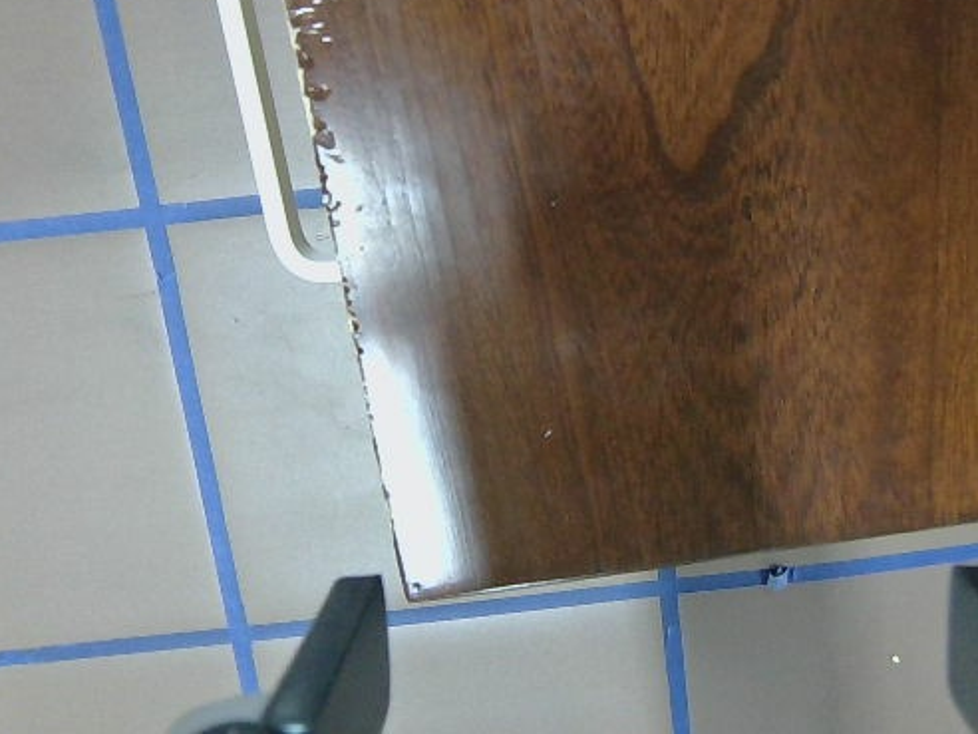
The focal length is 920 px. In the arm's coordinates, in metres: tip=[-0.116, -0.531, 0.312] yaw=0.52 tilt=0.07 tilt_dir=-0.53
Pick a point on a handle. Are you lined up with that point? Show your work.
Handle: pixel (269, 158)
Going straight down, the gripper lands at: (621, 393)
Offset right in the picture ≈ -0.113 m
Offset up in the picture ≈ 0.068 m
Picture right, in the arm's axes = (cos(yaw), sin(yaw)) = (cos(0.52), sin(0.52)) = (0.868, 0.497)
Picture up, in the arm's axes = (-sin(yaw), cos(yaw)) = (-0.497, 0.868)
Move = offset right × picture right + offset up × picture up = -0.113 × (0.868, 0.497) + 0.068 × (-0.497, 0.868) = (-0.132, 0.003) m
Target = tip + move = (-0.116, -0.531) + (-0.132, 0.003) = (-0.248, -0.528) m
Distance to move = √((-0.132)² + 0.003²) = 0.132 m
Lined up (within 0.02 m)? 0.132 ≥ 0.02, so no
